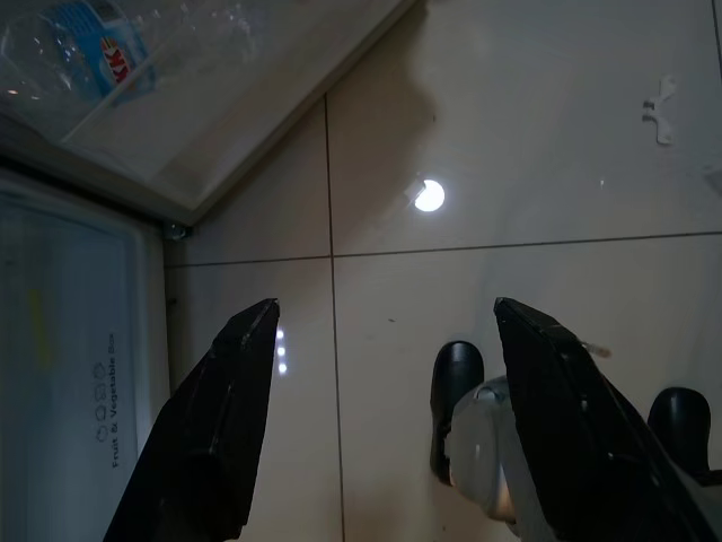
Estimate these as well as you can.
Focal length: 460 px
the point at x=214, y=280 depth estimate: 26 inches.
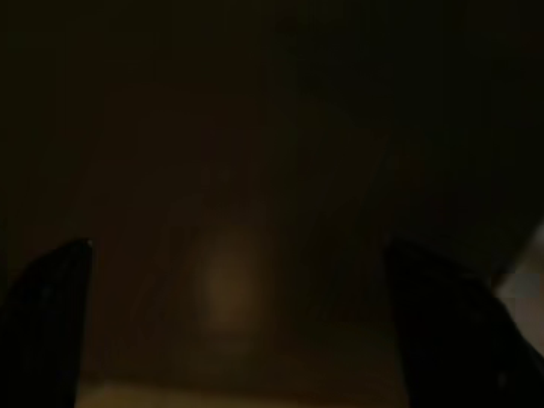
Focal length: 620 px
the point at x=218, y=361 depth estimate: 30 inches.
